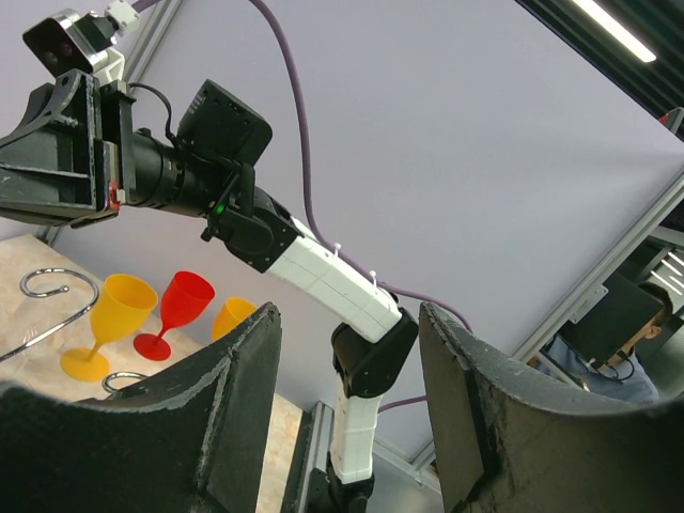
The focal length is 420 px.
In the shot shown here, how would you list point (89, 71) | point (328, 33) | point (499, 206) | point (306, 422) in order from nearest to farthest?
point (89, 71)
point (328, 33)
point (499, 206)
point (306, 422)

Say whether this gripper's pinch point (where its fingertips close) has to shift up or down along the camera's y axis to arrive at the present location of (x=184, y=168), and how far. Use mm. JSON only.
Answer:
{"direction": "up", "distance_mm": 94}

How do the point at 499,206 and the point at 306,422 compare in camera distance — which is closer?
the point at 499,206

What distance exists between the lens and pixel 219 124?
0.351m

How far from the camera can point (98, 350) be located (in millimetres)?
694

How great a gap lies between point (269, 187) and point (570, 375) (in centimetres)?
94.1

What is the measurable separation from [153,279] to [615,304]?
3.611 feet

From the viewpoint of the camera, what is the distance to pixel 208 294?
31.78 inches

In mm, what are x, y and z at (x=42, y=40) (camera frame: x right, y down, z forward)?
(-224, -159, 303)

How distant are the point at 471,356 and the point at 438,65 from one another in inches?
32.33

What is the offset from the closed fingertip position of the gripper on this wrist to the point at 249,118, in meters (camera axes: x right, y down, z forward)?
(-0.085, -0.138, 0.207)

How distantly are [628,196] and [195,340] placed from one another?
38.87 inches

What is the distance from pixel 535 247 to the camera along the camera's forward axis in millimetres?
896

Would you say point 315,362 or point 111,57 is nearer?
point 111,57

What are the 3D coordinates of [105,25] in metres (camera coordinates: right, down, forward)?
(-0.182, -0.174, 0.310)

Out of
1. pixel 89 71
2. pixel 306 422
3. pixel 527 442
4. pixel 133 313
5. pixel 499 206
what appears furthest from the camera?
pixel 306 422

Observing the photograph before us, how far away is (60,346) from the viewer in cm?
69.1

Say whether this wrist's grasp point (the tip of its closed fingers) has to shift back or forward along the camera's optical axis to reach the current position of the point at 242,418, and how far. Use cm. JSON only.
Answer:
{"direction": "back", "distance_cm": 5.3}

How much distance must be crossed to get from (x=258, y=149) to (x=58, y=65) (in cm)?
16.1

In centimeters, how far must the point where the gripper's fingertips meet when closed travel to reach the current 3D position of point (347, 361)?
39.5

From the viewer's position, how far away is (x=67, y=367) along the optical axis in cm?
66.7

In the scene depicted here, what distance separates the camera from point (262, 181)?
0.876 metres

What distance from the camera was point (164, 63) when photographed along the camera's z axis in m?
0.824

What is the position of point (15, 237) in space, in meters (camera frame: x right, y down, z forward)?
(-0.677, -0.039, 0.841)

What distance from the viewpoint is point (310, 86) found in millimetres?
820

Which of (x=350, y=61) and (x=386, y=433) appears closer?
(x=350, y=61)

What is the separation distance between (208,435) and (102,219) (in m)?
0.271
